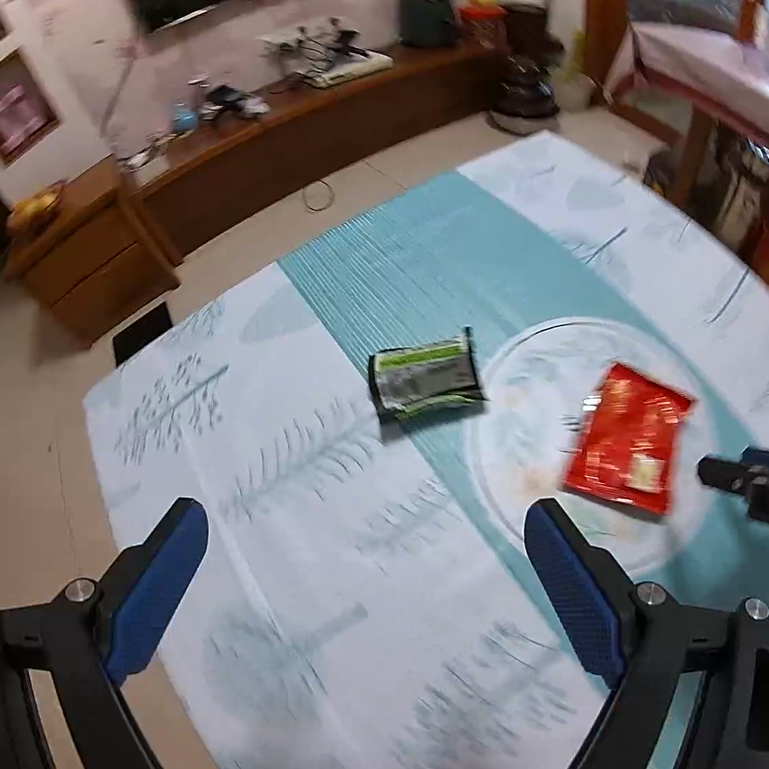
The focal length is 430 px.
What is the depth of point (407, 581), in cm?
25.1
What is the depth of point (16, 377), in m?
1.42
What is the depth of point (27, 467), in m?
1.18
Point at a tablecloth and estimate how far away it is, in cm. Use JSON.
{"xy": [308, 543], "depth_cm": 27.4}
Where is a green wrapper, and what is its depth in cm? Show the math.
Position in the image: (424, 376)
Edges: (369, 390), (476, 364)
Size in pixels = √((476 - 369)² + (390 - 364)²) = 110 px
True size ≈ 7.9 cm
Distance from the camera = focal length · true size / size in pixels = 430 · 7.9 / 110 = 30.9 cm
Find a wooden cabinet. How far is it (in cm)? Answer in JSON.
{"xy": [94, 253], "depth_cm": 113.1}
